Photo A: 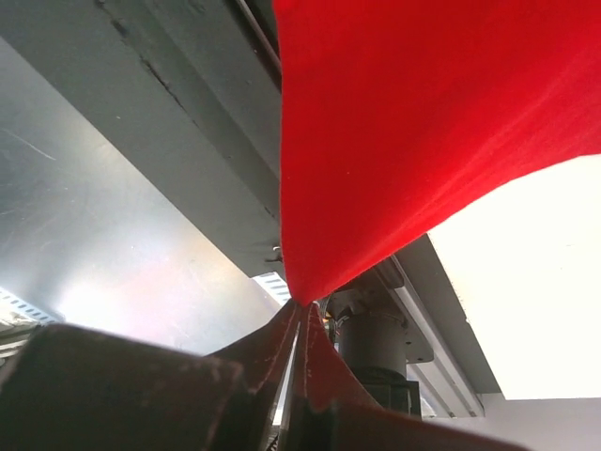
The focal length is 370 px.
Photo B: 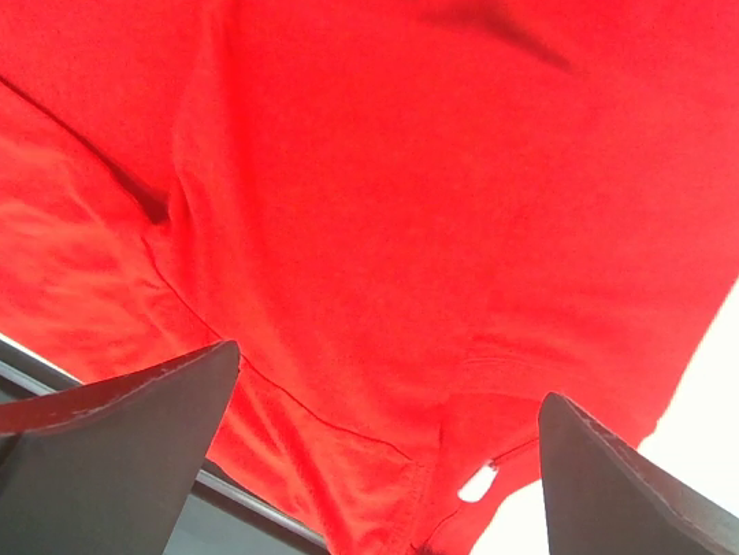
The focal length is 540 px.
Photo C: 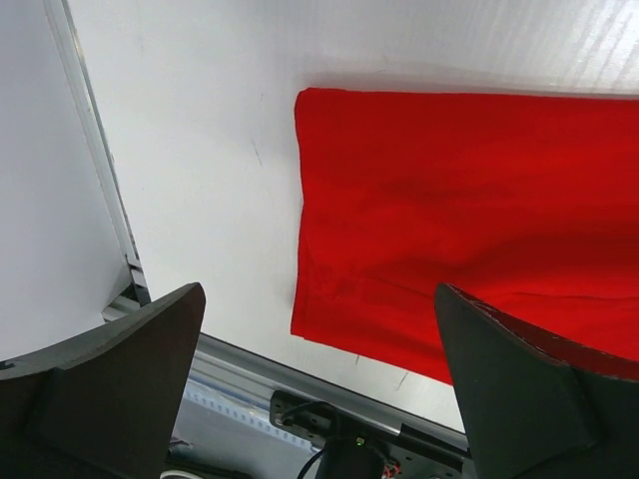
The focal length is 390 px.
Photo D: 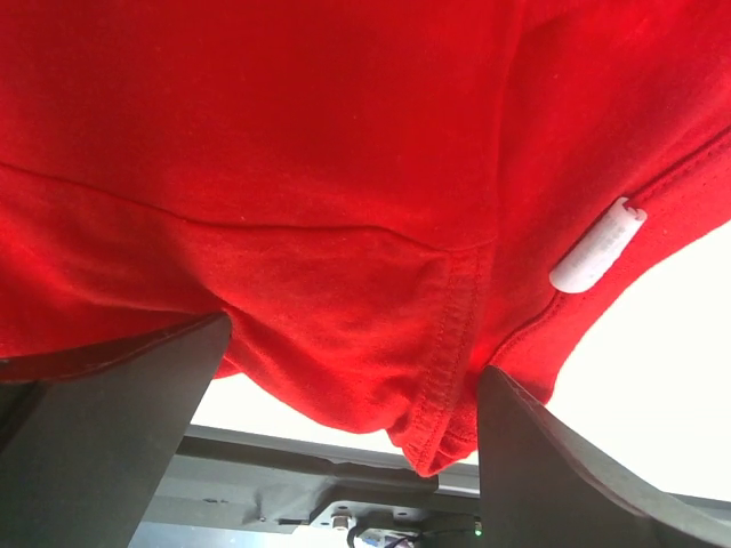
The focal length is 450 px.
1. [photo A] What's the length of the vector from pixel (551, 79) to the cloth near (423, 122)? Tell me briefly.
Roughly 0.070 meters in a straight line.
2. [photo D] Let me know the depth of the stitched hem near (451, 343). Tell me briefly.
It's roughly 0.135 meters from the lens.
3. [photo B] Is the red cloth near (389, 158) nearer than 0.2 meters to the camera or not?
no
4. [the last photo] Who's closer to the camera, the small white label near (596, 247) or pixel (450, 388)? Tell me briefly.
The closer one is the small white label near (596, 247).
